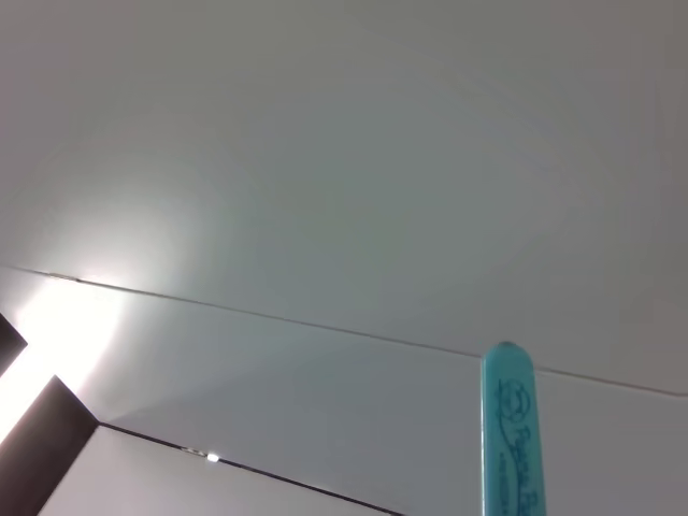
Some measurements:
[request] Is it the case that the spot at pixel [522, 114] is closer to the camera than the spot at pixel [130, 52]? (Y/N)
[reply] Y
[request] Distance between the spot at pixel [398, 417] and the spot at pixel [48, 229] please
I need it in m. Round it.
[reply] 0.39 m
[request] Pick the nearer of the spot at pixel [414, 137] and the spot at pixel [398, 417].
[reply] the spot at pixel [414, 137]
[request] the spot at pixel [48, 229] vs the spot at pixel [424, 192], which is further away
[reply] the spot at pixel [48, 229]
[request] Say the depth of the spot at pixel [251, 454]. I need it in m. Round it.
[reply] 0.90 m
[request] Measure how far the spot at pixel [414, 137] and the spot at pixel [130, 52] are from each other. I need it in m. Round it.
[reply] 0.19 m
